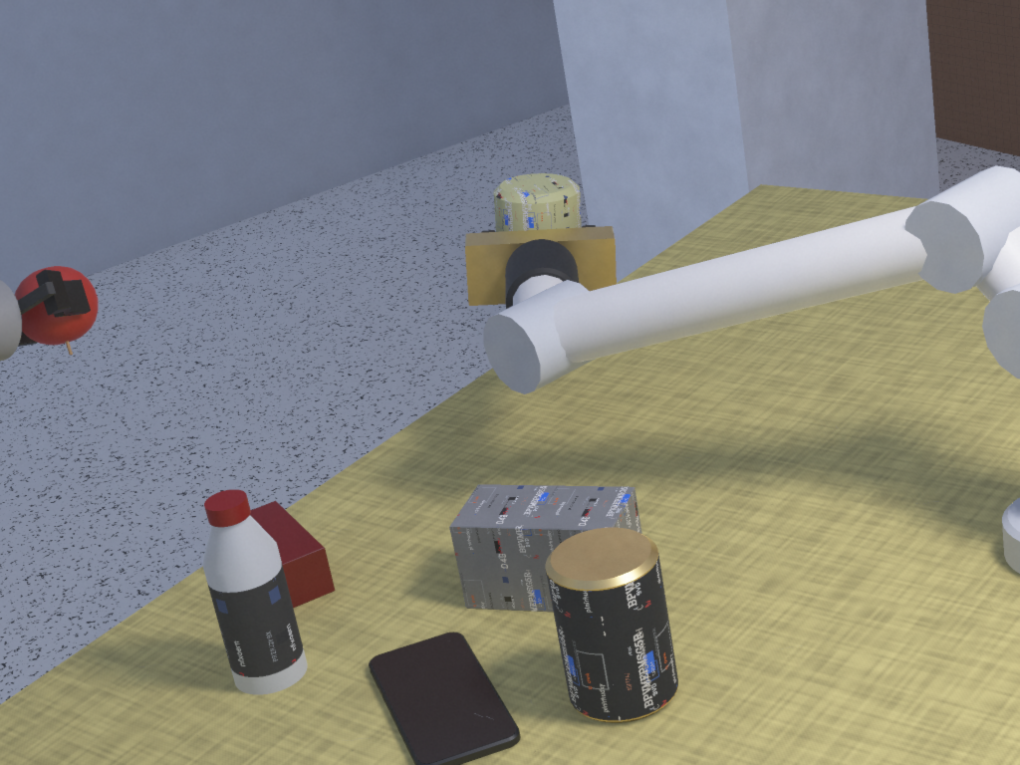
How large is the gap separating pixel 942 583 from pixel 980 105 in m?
3.211

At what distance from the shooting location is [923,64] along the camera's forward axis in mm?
2826

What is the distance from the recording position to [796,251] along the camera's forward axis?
1.298 m

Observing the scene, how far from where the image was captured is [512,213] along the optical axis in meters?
1.605

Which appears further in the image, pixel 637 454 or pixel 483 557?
pixel 637 454

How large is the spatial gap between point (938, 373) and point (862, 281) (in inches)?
13.85

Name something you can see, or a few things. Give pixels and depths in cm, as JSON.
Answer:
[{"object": "box", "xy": [525, 536], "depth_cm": 133.3}, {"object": "can", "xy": [613, 625], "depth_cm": 118.3}]

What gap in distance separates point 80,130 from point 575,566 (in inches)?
139.78

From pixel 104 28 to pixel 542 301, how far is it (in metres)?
3.310

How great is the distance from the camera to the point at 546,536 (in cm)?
132.7

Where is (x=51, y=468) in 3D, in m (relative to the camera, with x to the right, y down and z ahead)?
(-0.892, 0.168, 3.617)

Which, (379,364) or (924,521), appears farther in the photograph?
(379,364)

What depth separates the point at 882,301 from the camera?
1.755 m

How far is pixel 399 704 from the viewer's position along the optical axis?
1267mm

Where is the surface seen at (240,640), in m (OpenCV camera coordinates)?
(-0.189, 0.181, 1.305)

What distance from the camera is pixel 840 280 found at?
1.283 meters

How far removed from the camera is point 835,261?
1.279 m

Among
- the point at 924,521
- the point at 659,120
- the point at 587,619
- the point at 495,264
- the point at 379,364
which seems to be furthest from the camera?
the point at 379,364
